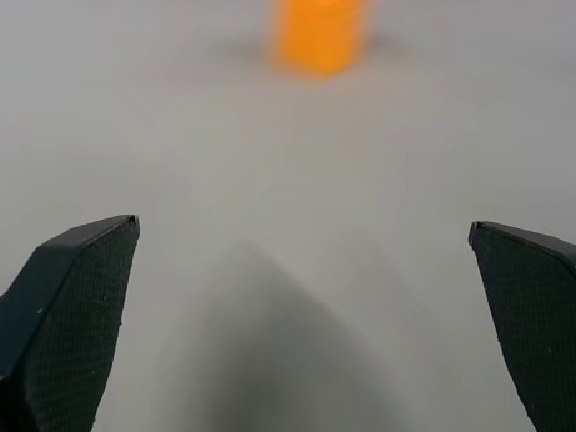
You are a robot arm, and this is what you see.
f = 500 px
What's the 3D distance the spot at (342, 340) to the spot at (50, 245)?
74 mm

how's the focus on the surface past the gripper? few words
blurry, out of focus

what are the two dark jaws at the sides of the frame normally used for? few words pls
gripping and holding objects

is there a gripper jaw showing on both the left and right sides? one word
yes

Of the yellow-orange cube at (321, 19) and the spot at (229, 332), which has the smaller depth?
the spot at (229, 332)

